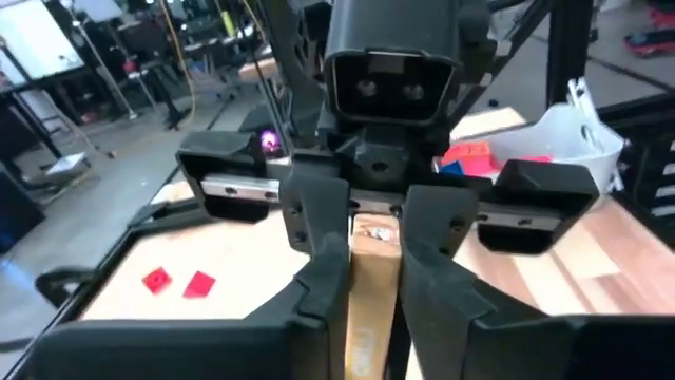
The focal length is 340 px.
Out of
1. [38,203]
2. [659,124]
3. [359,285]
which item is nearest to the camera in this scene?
[359,285]

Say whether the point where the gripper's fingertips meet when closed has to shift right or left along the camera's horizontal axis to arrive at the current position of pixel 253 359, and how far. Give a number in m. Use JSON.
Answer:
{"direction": "left", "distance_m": 0.019}

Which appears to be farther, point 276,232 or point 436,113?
point 276,232

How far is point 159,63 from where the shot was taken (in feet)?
13.75

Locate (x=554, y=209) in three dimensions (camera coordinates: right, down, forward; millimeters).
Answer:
(98, 7, 156)

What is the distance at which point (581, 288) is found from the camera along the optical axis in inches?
12.85

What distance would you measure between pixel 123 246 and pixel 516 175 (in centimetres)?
64.2

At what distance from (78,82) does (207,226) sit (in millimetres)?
5369

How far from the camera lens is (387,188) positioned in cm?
16.0

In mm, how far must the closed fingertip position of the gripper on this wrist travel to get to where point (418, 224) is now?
37

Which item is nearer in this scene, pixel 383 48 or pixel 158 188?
pixel 383 48

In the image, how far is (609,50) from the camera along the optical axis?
3069mm

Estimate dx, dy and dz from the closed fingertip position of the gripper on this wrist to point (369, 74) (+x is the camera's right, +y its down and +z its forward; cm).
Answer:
(0.1, -6.3, 1.8)

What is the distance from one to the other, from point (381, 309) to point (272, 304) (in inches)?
2.12

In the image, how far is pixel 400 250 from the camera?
0.346 feet

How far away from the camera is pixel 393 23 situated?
0.12 metres

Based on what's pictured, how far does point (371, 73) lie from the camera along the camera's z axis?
0.13 metres

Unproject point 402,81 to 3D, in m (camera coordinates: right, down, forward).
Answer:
(0.023, -0.042, 0.129)

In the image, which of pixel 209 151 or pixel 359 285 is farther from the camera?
pixel 209 151

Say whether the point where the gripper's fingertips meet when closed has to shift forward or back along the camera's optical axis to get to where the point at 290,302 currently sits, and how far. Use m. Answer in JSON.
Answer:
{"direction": "back", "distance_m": 0.045}

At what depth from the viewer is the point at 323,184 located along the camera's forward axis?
141mm

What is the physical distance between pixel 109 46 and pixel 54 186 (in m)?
1.85

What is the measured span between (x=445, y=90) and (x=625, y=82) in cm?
327.8

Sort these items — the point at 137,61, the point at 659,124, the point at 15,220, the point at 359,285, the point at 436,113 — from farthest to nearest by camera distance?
the point at 137,61
the point at 15,220
the point at 659,124
the point at 436,113
the point at 359,285

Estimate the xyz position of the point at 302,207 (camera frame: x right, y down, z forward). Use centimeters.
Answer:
(-1.7, 0.6, 14.9)

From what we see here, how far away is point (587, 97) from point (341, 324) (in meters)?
0.52

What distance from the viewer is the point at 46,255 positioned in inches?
101.32
